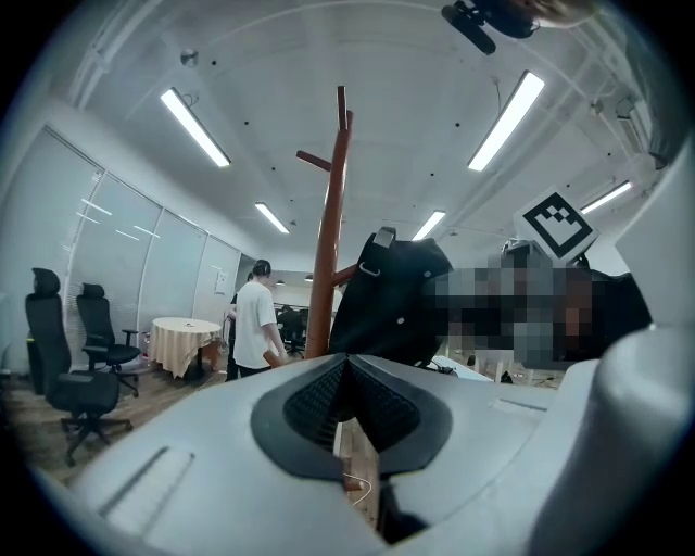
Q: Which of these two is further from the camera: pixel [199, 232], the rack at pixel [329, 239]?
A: pixel [199, 232]
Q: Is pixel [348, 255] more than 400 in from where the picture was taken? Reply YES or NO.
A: NO
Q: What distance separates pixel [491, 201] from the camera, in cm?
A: 263.2
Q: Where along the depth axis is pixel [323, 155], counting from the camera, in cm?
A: 234.9
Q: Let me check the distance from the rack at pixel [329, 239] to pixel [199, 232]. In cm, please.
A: 354.2
